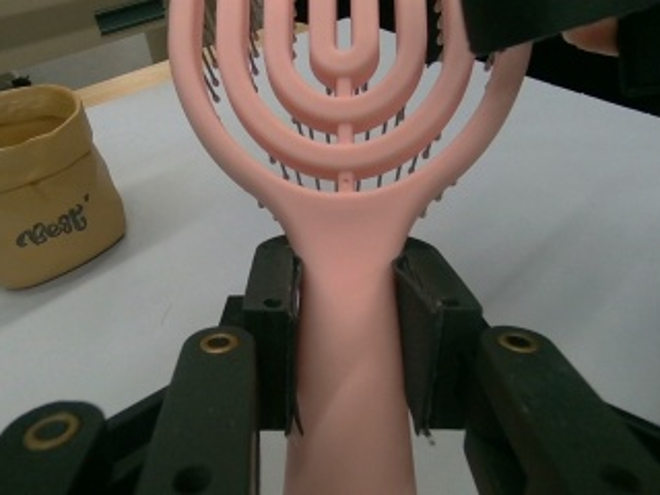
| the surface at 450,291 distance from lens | 7.1 centimetres |
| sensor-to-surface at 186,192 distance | 28.5 centimetres |
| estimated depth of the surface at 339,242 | 8.3 centimetres |
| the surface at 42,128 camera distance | 23.5 centimetres |
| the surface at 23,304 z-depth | 21.9 centimetres |
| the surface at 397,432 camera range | 7.8 centimetres |
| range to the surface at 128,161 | 31.2 centimetres |
